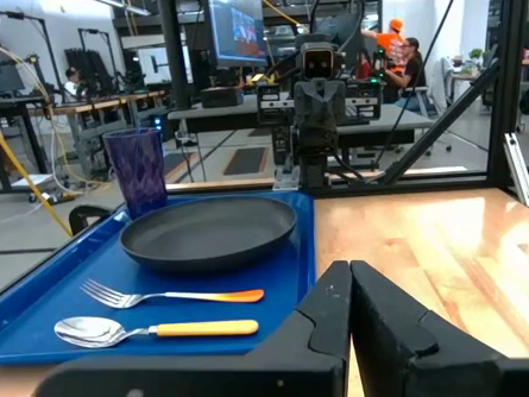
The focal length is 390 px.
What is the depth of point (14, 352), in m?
0.371
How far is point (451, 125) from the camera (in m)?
0.733
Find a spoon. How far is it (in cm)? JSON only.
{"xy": [89, 332], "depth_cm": 37.6}
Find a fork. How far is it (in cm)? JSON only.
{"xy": [118, 301], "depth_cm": 44.3}
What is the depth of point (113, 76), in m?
5.305
